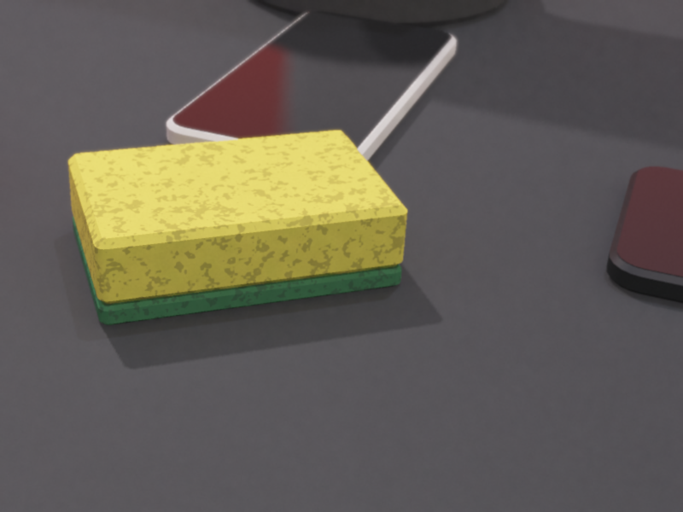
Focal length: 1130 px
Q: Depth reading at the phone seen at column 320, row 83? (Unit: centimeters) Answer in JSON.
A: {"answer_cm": 43.2}
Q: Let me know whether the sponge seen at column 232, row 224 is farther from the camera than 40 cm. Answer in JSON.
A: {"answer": false}
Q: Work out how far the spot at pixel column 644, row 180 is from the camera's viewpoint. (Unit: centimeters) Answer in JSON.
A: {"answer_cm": 37.3}
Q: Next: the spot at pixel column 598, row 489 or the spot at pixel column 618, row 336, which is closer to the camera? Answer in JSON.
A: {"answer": "spot at pixel column 598, row 489"}
